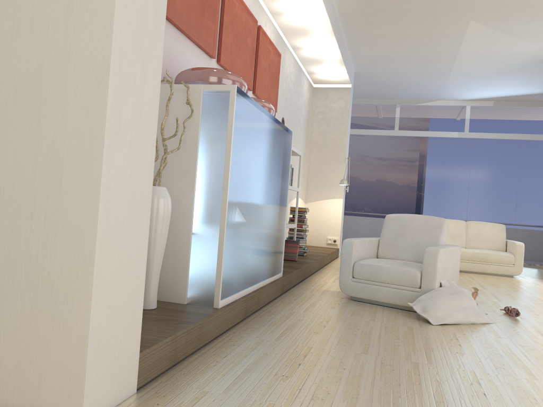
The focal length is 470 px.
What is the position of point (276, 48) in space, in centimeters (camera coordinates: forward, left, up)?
(610, -6, 201)

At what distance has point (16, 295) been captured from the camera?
1.70m

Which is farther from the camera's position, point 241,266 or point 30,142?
point 241,266

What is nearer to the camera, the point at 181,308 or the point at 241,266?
the point at 181,308

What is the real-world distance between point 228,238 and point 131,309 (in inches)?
45.9

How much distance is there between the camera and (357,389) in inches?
85.6

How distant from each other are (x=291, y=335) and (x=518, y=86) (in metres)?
8.44

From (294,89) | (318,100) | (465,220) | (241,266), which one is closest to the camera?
(241,266)

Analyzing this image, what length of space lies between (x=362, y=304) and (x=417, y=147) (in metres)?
14.5

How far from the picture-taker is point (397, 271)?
4174mm

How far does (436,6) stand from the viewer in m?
6.08

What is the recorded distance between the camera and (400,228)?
482 cm

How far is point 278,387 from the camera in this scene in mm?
2136

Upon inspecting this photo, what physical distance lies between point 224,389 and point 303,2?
470 centimetres

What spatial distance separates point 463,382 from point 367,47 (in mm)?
6454

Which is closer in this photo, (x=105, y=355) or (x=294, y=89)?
(x=105, y=355)

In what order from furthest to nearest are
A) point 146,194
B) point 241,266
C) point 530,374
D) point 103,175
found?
point 241,266, point 530,374, point 146,194, point 103,175

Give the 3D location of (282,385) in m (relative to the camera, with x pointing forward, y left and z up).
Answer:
(2.16, -0.05, -0.84)

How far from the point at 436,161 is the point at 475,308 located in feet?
24.5

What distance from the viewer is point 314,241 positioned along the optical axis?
8.88 m

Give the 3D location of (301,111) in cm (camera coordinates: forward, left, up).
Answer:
(805, -51, 158)

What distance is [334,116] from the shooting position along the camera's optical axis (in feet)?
29.0

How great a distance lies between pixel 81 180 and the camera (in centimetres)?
165
